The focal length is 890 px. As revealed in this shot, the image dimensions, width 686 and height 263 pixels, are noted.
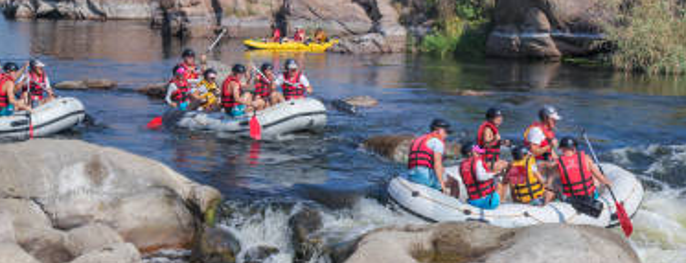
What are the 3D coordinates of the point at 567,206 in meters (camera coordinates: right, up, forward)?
(2.74, -0.92, 10.92)

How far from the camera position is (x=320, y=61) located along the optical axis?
33.0 metres

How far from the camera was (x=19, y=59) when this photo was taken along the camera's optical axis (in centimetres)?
3068

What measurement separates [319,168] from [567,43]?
1978cm

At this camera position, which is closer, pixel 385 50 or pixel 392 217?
pixel 392 217

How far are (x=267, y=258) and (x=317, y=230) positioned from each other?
2.75ft

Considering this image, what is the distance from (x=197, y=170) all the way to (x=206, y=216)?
3208 mm

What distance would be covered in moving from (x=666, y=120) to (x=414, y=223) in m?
10.7

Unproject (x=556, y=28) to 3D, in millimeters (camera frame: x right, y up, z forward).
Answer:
(7674, 3708, 32128)

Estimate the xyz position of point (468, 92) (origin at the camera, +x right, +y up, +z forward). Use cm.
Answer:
(333, 103, 2375)

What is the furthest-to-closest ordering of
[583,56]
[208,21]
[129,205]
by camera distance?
[208,21], [583,56], [129,205]

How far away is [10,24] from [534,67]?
31264 mm

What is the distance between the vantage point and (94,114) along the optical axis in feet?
63.2

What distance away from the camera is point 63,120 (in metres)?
16.5

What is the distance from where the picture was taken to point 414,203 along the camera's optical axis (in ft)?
36.5

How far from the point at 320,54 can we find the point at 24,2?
2919 cm

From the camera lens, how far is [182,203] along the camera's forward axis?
10869 mm

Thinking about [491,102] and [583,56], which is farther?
[583,56]

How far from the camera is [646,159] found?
15493 millimetres

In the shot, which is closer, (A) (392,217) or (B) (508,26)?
(A) (392,217)

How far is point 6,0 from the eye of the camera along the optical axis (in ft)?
202

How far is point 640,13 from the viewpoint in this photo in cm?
2838

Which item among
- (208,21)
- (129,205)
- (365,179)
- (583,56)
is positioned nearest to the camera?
(129,205)
